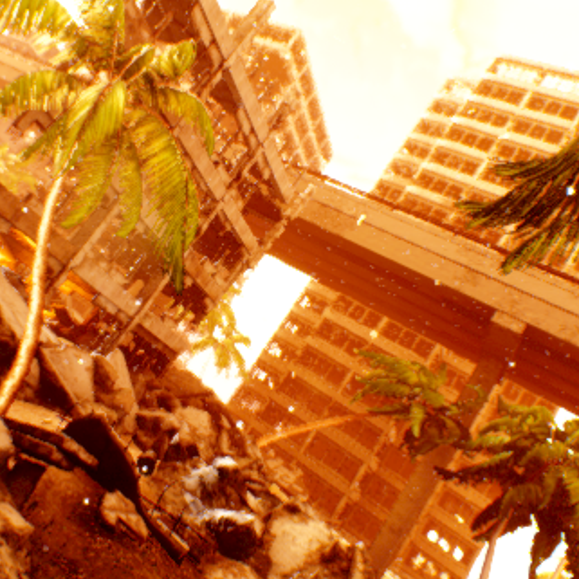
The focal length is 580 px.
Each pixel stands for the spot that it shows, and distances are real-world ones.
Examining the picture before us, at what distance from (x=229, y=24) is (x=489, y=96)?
31979mm

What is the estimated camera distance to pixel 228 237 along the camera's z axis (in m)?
28.7

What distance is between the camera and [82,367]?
58.5ft

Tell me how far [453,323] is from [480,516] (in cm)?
1548

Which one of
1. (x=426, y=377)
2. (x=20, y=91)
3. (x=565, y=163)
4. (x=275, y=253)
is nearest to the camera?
(x=565, y=163)

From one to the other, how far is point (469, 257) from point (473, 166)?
90.4 ft

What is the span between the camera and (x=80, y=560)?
9228mm

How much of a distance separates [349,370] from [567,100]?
3326cm

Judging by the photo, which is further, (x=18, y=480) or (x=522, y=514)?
(x=522, y=514)

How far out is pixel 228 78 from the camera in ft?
69.5

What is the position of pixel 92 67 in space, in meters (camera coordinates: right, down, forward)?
(-3.89, -4.39, 10.71)

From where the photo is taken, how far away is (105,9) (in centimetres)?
912

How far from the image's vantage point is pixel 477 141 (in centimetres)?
5890

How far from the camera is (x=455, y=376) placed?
55712mm

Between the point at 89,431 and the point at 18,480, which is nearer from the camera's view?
the point at 18,480

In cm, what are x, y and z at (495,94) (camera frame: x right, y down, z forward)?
(2086, -2055, 6291)

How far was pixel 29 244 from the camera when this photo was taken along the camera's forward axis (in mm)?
29700

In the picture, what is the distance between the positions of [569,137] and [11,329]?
189 ft

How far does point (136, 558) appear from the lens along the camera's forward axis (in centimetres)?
1027

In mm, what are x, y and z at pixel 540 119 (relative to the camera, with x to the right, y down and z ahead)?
(23259, -16366, 58137)

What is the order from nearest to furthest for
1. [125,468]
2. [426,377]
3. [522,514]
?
[125,468] → [522,514] → [426,377]

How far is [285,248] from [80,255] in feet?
97.4

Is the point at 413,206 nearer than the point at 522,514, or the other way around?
the point at 522,514
